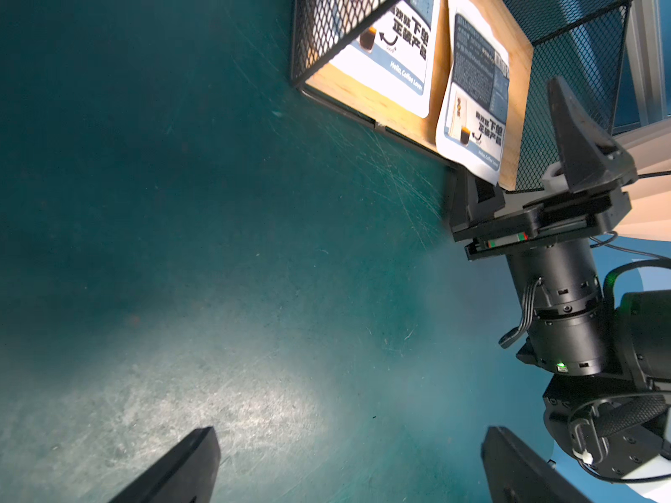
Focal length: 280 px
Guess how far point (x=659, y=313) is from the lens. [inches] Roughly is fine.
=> 6
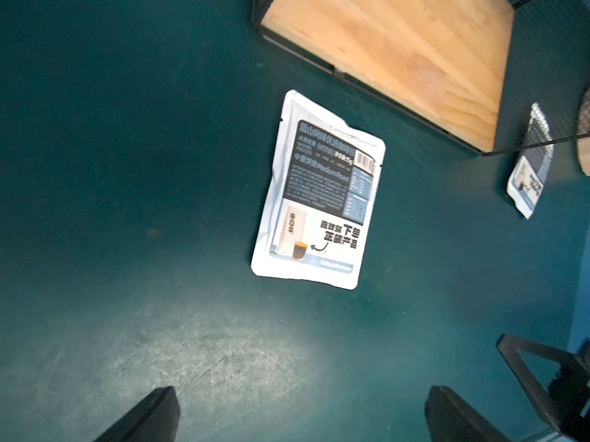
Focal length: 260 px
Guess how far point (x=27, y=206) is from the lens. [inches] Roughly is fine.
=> 5
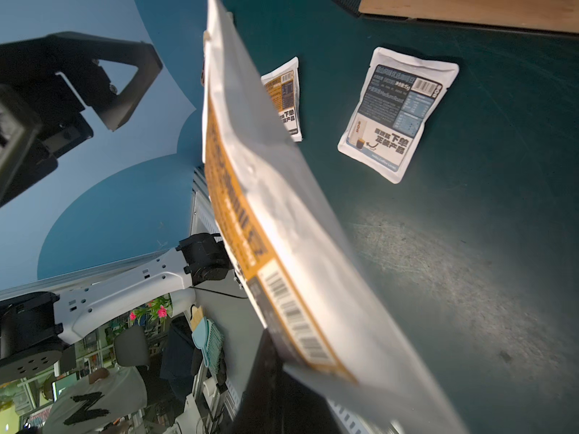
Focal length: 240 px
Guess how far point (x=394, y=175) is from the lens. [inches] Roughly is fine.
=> 12
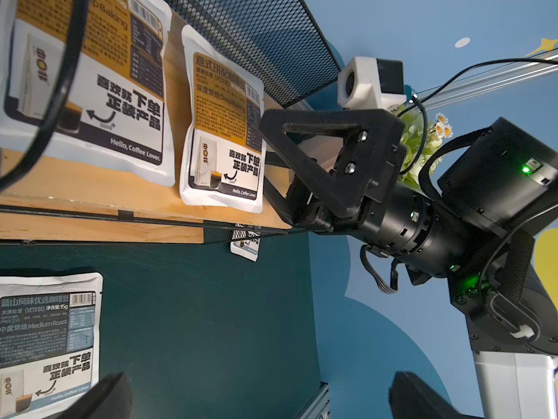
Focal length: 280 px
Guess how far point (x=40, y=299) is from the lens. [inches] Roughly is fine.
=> 9
